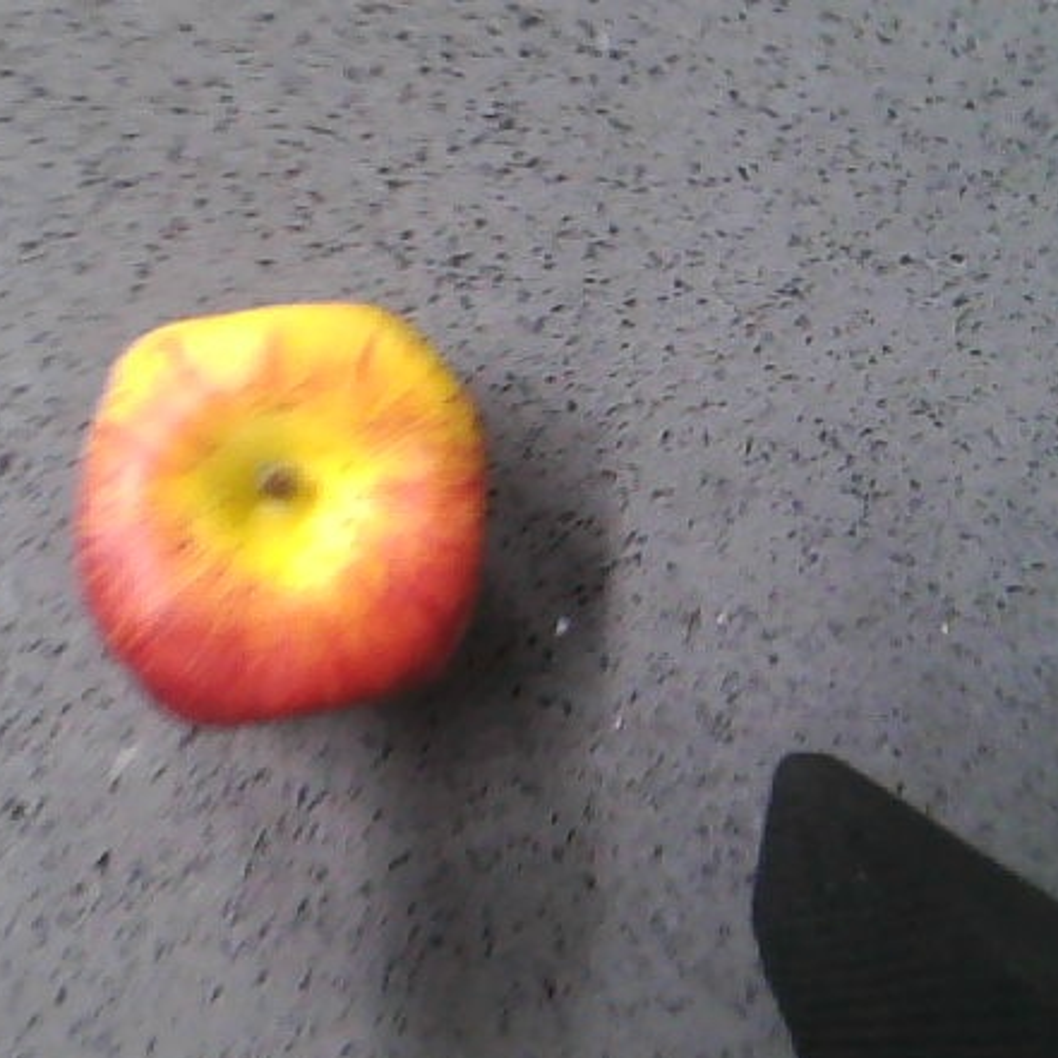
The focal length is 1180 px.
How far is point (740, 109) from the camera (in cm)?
25.9
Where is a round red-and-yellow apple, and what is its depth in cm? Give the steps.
Location: (279, 521)
Endpoints: (74, 530), (483, 493)
Apparent span = sqrt((483 - 74)^2 + (530 - 493)^2) = 411 px
True span: about 6.3 cm
Distance from the camera = focal length * true span / apparent span = 1180 * 6.3 / 411 = 18.1 cm
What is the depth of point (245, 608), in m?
0.177
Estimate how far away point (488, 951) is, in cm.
23.2
